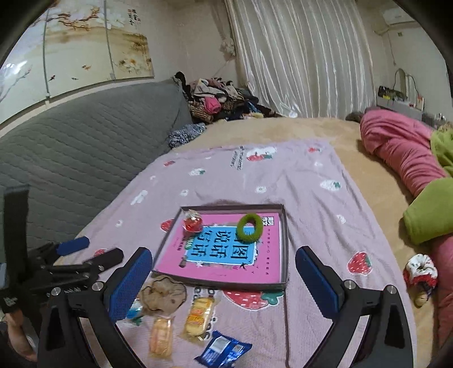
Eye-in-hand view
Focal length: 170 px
Measured against the grey headboard at (93, 146), the green scrunchie falls to the right in the image.
The side of the image the grey headboard at (93, 146) must move toward to reach the blue snack packet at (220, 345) is the right.
Looking at the image, the green scrunchie is positioned relative to the blue snack packet in this vertical direction: up.
Along the image's vertical axis, the green scrunchie is displaced from the grey headboard at (93, 146) in this direction: down.
the blue snack packet is the destination; in depth from the camera, the grey headboard at (93, 146) goes closer
